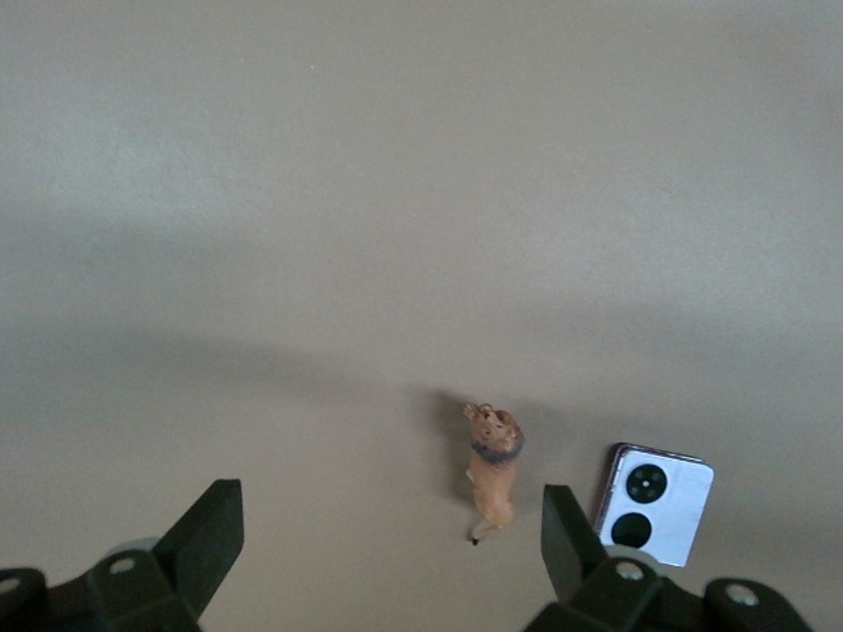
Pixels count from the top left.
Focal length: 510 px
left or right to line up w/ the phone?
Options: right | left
right
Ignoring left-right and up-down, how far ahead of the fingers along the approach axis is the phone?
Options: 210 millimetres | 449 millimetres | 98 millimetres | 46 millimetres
210 millimetres
